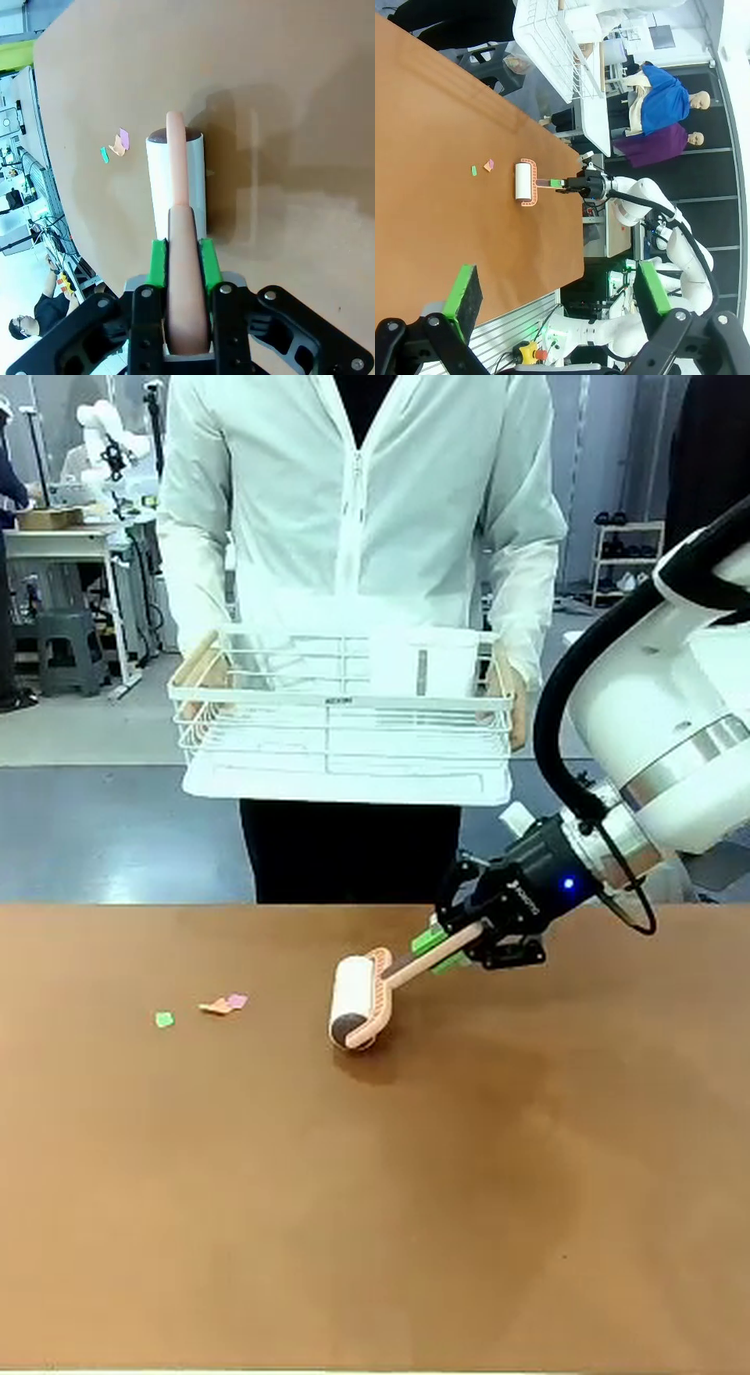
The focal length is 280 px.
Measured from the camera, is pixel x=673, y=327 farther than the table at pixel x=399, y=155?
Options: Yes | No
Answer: No
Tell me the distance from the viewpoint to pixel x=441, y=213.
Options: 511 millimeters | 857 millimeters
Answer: 511 millimeters
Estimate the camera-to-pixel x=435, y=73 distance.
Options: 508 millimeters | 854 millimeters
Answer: 508 millimeters
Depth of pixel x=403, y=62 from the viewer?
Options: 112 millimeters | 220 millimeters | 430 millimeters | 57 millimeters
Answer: 430 millimeters
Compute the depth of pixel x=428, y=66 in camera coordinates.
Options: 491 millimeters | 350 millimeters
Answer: 491 millimeters
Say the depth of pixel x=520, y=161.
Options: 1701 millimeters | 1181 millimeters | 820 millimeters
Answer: 820 millimeters
